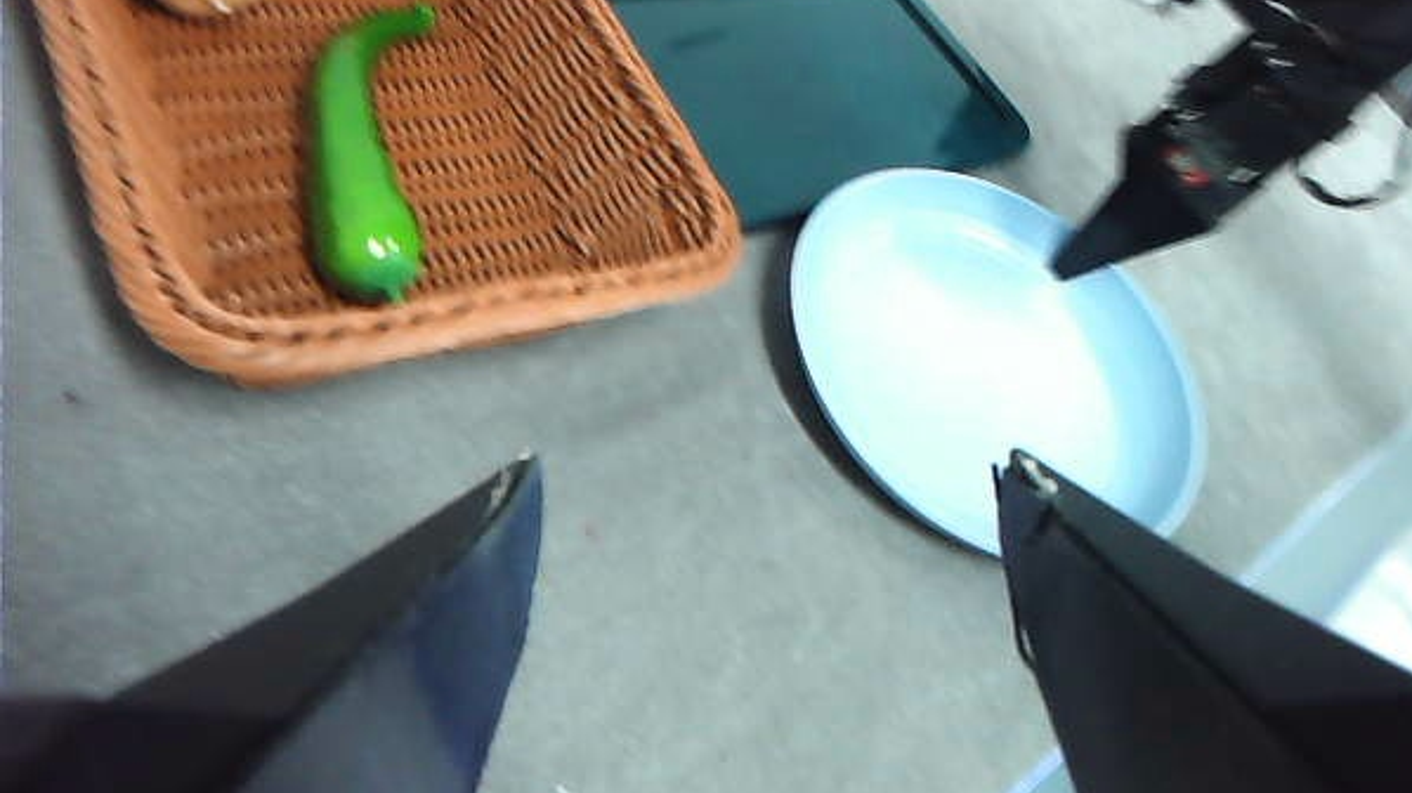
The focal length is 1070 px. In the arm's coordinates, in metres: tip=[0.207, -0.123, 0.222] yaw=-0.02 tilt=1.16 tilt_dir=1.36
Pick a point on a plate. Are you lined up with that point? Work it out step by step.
Plate: pixel (966, 357)
Where the gripper would land if it went straight down: below the picture
Error right in the picture ≈ 0.189 m
Error up in the picture ≈ 0.242 m
Picture right, in the arm's axes = (cos(yaw), sin(yaw)) = (cos(-0.02), sin(-0.02)) = (1.000, -0.020)
Picture up, in the arm's axes = (-sin(yaw), cos(yaw)) = (0.020, 1.000)
Move = error right * picture right + error up * picture up = 0.189 * (1.000, -0.020) + 0.242 * (0.020, 1.000) = (0.194, 0.238) m
Target = tip + move = (0.207, -0.123) + (0.194, 0.238) = (0.401, 0.115) m
Length of the move = sqrt(0.194^2 + 0.238^2) = 0.307 m
Lined up (within 0.02 m)? 0.307 >= 0.02, so no
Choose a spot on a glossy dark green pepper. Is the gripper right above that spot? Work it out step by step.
Glossy dark green pepper: pixel (362, 166)
Where the gripper would land if it went straight down: below the picture
Error right in the picture ≈ -0.078 m
Error up in the picture ≈ 0.198 m
Picture right, in the arm's axes = (cos(yaw), sin(yaw)) = (cos(-0.02), sin(-0.02)) = (1.000, -0.020)
Picture up, in the arm's axes = (-sin(yaw), cos(yaw)) = (0.020, 1.000)
Move = error right * picture right + error up * picture up = -0.078 * (1.000, -0.020) + 0.198 * (0.020, 1.000) = (-0.074, 0.200) m
Target = tip + move = (0.207, -0.123) + (-0.074, 0.200) = (0.133, 0.077) m
Length of the move = sqrt((-0.074)^2 + 0.200^2) = 0.213 m
Lined up (within 0.02 m)? 0.213 >= 0.02, so no
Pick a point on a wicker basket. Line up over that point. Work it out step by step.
Wicker basket: pixel (426, 307)
Where the gripper would land if it went straight down: below the picture
Error right in the picture ≈ -0.047 m
Error up in the picture ≈ 0.132 m
Picture right, in the arm's axes = (cos(yaw), sin(yaw)) = (cos(-0.02), sin(-0.02)) = (1.000, -0.020)
Picture up, in the arm's axes = (-sin(yaw), cos(yaw)) = (0.020, 1.000)
Move = error right * picture right + error up * picture up = -0.047 * (1.000, -0.020) + 0.132 * (0.020, 1.000) = (-0.044, 0.133) m
Target = tip + move = (0.207, -0.123) + (-0.044, 0.133) = (0.163, 0.010) m
Length of the move = sqrt((-0.044)^2 + 0.133^2) = 0.140 m
Lined up before moving (within 0.02 m)? 0.140 >= 0.02, so no
